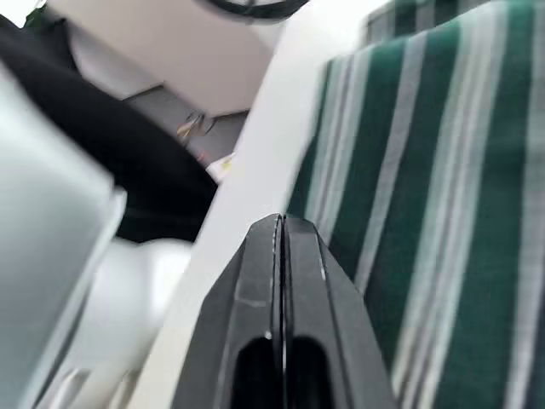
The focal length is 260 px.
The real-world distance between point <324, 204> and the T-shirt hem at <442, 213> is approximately 3.7 centimeters.
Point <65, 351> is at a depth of 9.0 centimeters.
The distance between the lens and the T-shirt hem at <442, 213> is 7.7 centimeters.
